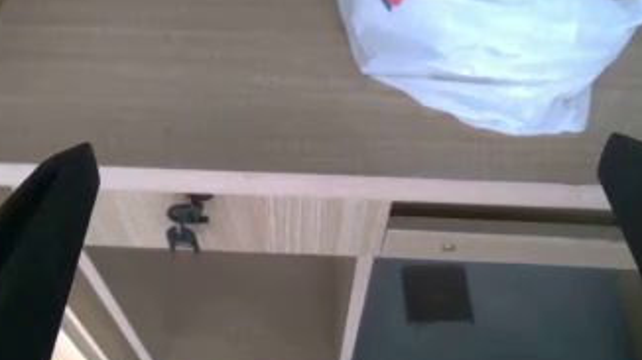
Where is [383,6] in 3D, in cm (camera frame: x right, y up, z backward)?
(4.0, 11.2, -42.7)

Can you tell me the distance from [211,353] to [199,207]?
0.555 m

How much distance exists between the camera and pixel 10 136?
0.434 m

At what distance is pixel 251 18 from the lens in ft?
1.664

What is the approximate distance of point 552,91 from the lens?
0.435 m

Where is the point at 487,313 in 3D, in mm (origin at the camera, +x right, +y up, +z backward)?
(284, -231, -1128)

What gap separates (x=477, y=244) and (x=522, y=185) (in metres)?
0.121

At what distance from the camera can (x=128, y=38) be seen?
0.490 metres

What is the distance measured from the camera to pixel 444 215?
0.516 metres

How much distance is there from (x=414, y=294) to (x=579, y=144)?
71.9 cm

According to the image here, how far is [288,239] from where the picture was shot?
0.528 metres

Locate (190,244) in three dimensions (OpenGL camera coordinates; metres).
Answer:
(-0.100, -0.051, -0.494)

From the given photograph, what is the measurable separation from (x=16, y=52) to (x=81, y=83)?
0.064 m

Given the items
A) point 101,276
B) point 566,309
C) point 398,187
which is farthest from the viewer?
point 566,309

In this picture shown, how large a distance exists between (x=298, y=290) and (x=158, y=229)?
21.54 inches

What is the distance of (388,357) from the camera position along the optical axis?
1074 mm

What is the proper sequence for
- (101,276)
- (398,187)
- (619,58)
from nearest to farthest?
(398,187), (619,58), (101,276)

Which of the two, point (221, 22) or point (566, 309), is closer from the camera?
point (221, 22)

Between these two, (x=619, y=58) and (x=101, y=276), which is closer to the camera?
(x=619, y=58)

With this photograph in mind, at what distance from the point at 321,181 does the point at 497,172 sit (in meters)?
0.115

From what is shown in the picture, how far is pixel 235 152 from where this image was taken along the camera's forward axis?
0.432 metres

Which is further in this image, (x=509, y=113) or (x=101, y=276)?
(x=101, y=276)

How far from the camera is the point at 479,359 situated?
1.081 metres
